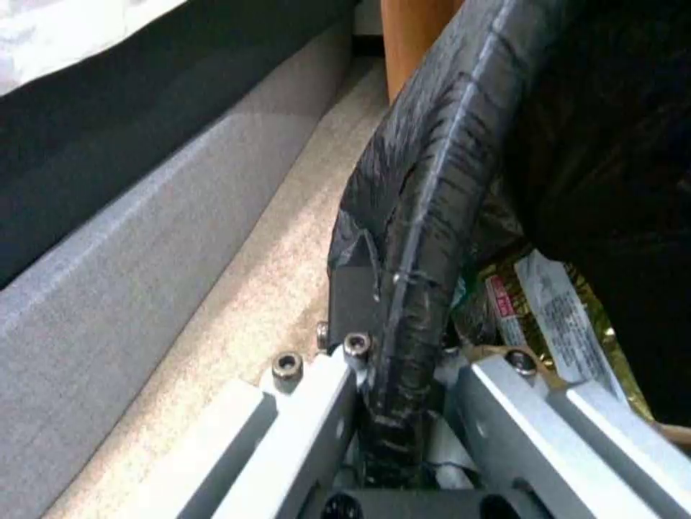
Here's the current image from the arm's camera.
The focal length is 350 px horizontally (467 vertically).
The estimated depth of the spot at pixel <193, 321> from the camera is 558 mm.
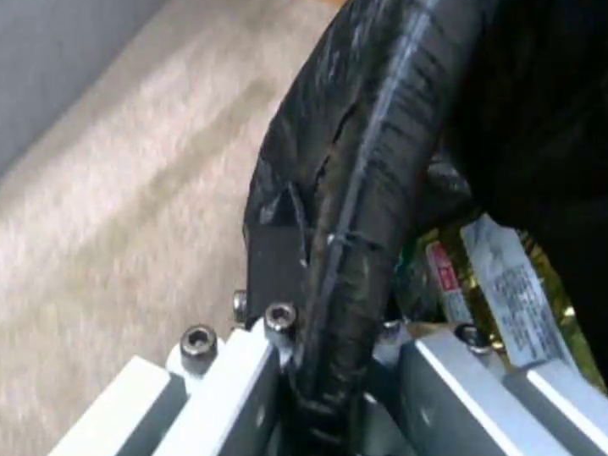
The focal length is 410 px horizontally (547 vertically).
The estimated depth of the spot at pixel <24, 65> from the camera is 475 mm.
